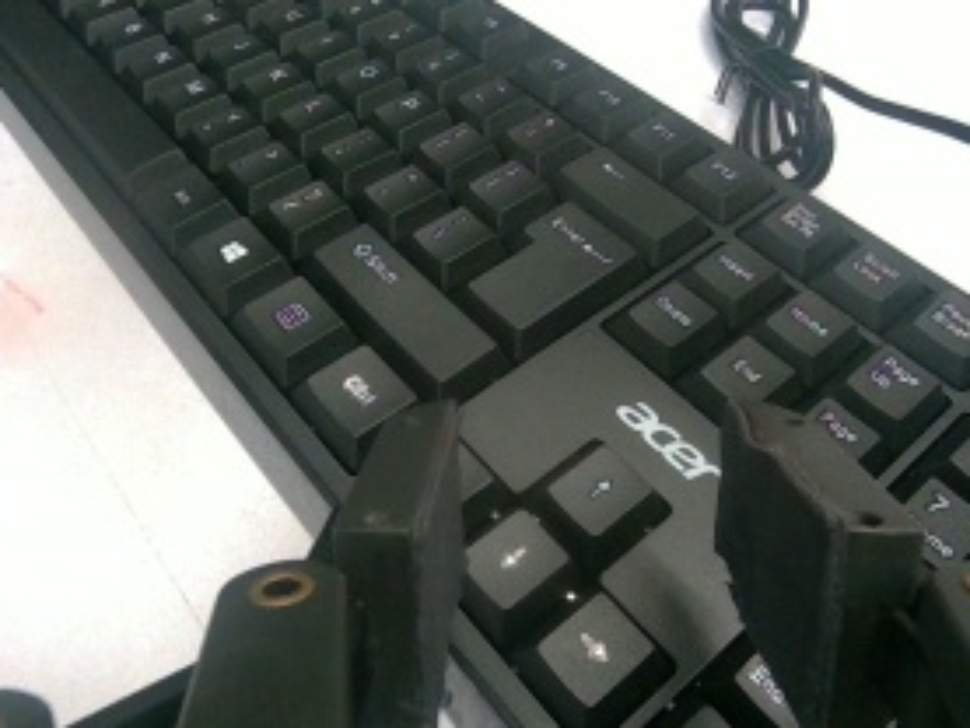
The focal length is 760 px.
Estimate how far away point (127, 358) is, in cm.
16.8
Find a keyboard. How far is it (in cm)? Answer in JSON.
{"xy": [425, 218], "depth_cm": 16.8}
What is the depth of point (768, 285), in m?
0.155
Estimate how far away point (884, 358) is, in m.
0.144
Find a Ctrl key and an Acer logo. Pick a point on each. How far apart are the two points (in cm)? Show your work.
Ctrl key: at (351, 393), depth: about 14.0 cm
Acer logo: at (663, 435), depth: about 13.9 cm
Difference across the image: about 5.7 cm
Depth difference = 14.0 - 13.9 = 0.1 cm
Straight-line distance = sqrt(difference across the image^2 + depth difference^2) = sqrt(5.7^2 + 0.1^2) = 5.7 cm
